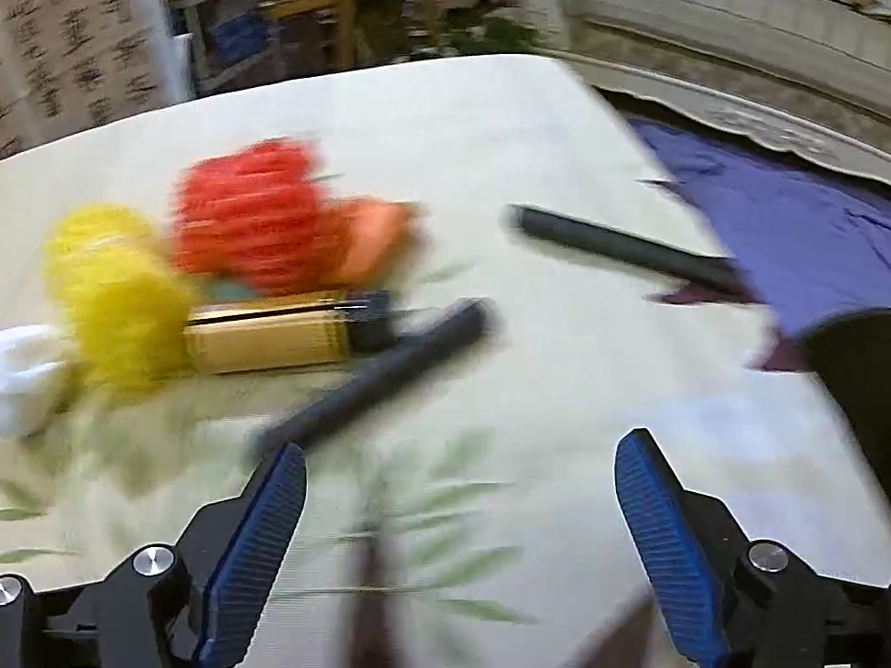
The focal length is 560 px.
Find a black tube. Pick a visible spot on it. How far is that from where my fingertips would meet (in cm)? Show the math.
Where the fingertips would meet: at (458, 452), depth ≈ 13.1 cm
Black tube: at (372, 377), depth ≈ 17.3 cm
Ahead = object depth - fingertip depth = 17.3 - 13.1 = 4.2 cm
Right of the fingertips ≈ -2.7 cm
Down from the fingertips ≈ -1.3 cm
Distance = sqrt(ahead^2 + right^2 + down^2) = sqrt(4.2^2 + (-2.7)^2 + (-1.3)^2) = 5.2 cm
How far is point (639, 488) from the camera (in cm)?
10.4
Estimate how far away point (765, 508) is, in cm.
14.1
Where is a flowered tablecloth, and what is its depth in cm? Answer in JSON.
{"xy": [543, 128], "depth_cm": 30.0}
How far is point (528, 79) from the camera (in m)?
0.351
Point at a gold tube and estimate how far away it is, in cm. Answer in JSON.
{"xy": [268, 336], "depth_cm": 17.4}
